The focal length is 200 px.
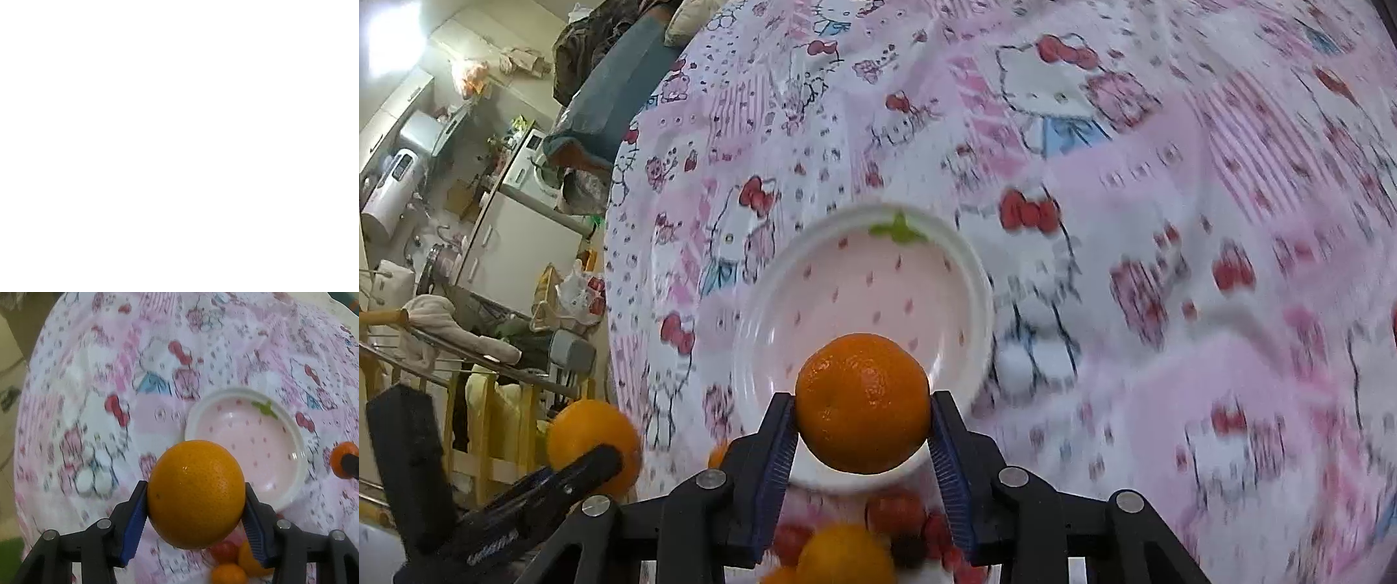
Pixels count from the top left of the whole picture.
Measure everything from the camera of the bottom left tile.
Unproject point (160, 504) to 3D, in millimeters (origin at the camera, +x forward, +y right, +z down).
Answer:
(87, -9, 31)

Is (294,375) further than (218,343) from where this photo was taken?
Yes

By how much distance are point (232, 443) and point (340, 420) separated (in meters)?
0.276

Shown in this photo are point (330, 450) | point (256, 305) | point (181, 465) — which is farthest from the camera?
point (256, 305)

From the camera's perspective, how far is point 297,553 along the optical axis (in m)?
0.050

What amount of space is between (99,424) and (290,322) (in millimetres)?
550

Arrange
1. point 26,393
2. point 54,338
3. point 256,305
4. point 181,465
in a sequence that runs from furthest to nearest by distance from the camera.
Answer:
point 256,305
point 54,338
point 26,393
point 181,465

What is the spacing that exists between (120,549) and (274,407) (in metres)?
0.315

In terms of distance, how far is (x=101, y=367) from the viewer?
255mm

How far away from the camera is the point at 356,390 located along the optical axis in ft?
1.267

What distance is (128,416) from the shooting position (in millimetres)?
250

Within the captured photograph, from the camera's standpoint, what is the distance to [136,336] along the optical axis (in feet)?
1.029

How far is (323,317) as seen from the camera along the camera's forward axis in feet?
1.839

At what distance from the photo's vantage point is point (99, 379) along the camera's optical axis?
0.244m

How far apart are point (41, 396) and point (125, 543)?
0.970 ft

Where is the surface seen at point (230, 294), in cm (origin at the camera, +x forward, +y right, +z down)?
(45.1, 14.1, -42.7)

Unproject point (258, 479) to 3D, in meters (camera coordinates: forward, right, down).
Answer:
(0.263, 0.113, 0.061)

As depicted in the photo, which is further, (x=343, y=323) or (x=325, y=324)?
(x=343, y=323)

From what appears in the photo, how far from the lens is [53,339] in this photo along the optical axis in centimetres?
25.9

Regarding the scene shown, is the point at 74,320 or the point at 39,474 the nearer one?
the point at 39,474

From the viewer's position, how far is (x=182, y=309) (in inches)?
15.09

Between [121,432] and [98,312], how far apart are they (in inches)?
10.35

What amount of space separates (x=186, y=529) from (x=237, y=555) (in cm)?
16.9
